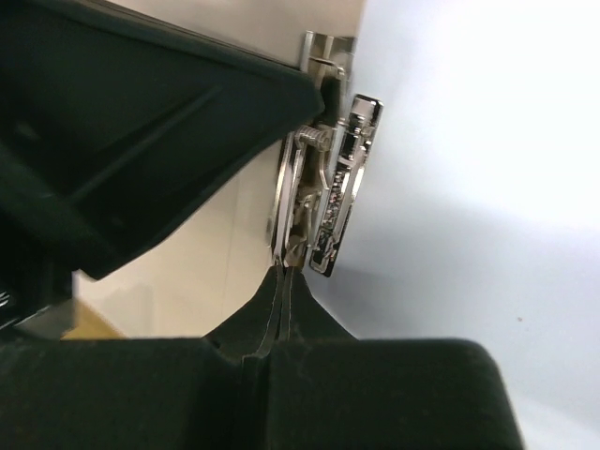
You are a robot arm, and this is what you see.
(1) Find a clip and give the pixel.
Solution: [342, 192]
